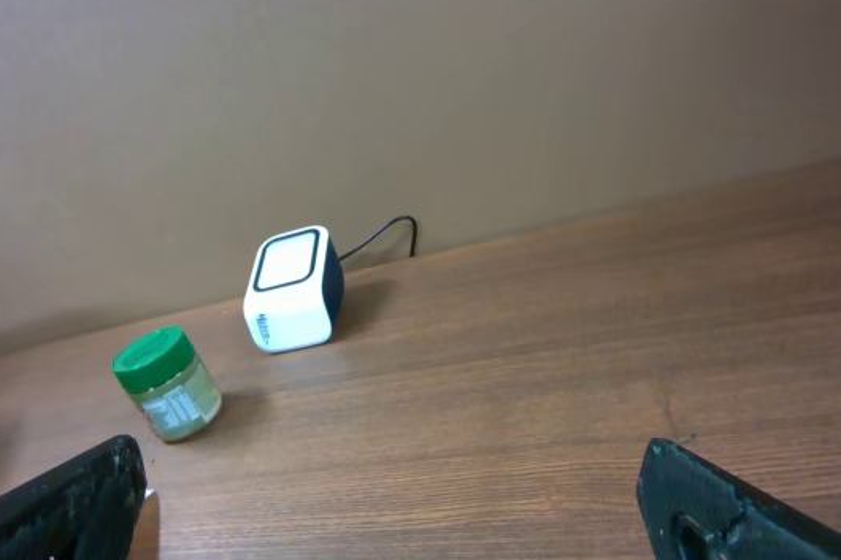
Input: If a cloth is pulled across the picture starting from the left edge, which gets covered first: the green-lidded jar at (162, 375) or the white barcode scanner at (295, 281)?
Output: the green-lidded jar
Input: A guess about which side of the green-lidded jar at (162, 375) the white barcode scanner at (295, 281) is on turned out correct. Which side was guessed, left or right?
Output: right
